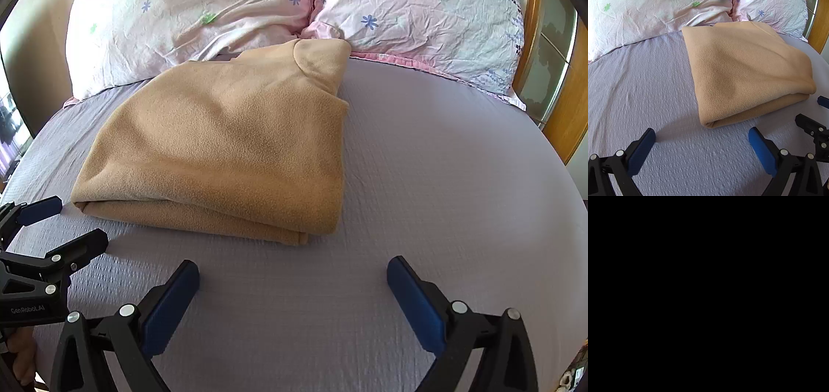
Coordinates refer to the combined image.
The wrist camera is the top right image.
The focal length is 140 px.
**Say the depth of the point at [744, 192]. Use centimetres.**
8.9 centimetres.

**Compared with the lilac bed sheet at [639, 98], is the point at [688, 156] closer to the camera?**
Yes.

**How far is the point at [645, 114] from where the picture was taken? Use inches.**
5.4 inches.

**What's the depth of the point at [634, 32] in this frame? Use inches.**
10.4 inches.

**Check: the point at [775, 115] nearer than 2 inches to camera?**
No.

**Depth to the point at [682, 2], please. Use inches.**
10.2 inches.

